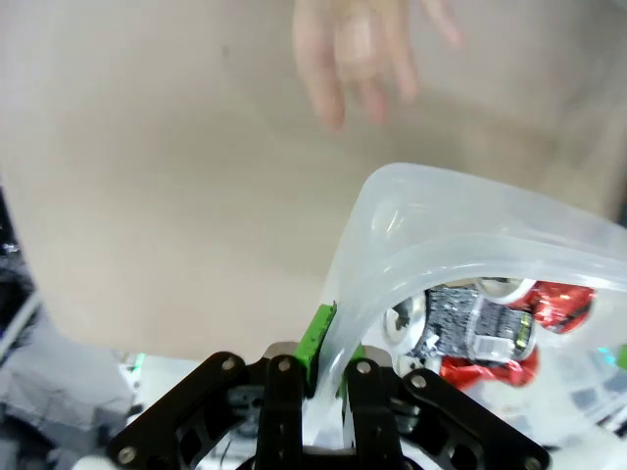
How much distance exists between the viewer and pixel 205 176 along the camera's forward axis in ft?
1.111

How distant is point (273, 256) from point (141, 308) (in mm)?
181

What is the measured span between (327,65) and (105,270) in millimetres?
331

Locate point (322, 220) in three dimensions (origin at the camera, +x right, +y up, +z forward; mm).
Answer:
(19, 24, 384)

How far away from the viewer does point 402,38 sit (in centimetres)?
28.2

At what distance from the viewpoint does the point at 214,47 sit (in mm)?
279

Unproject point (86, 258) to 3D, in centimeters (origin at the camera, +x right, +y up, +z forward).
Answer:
(-25.5, -1.9, 36.0)

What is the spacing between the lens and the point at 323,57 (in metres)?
0.300

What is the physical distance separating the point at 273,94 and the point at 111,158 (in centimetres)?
17.3

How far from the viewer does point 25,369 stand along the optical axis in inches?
64.15

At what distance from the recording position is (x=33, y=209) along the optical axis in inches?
12.47

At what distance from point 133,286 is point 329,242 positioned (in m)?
0.237

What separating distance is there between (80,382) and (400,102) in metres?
2.183

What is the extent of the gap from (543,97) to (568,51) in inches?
2.76

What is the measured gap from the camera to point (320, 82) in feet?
1.027

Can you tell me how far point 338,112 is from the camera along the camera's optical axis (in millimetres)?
330

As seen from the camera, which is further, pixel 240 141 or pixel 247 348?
pixel 247 348

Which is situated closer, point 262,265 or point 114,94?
point 114,94

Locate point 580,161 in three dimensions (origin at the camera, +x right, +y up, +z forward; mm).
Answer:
(359, 106, 357)

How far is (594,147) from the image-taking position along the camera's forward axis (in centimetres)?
34.8

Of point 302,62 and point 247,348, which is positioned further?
point 247,348
